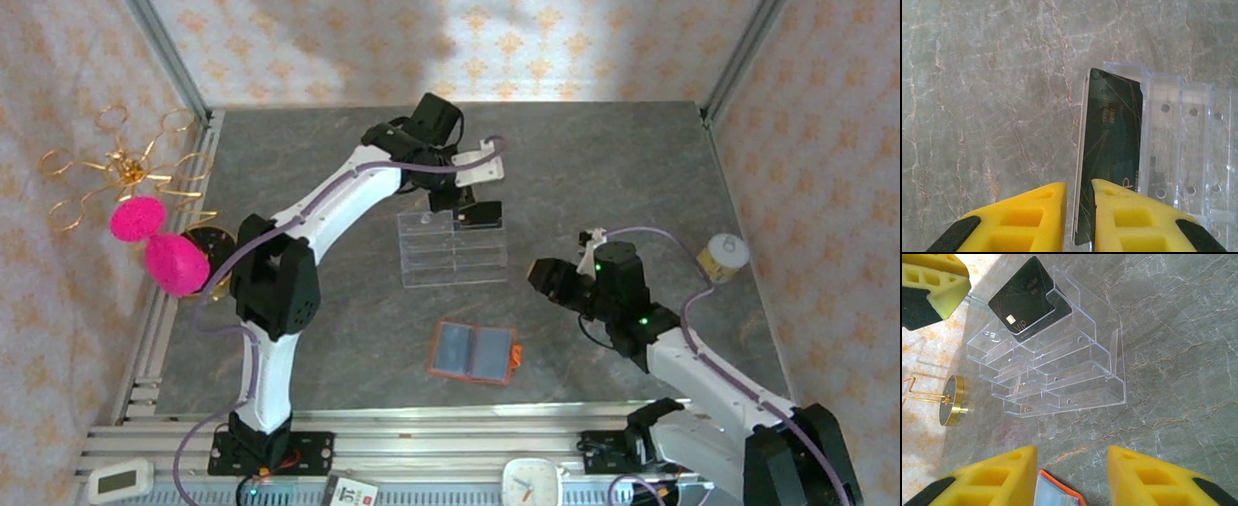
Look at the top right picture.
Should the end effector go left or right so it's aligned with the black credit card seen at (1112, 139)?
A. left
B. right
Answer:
B
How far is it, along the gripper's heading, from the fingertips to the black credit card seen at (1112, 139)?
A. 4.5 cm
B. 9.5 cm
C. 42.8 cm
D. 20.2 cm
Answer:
A
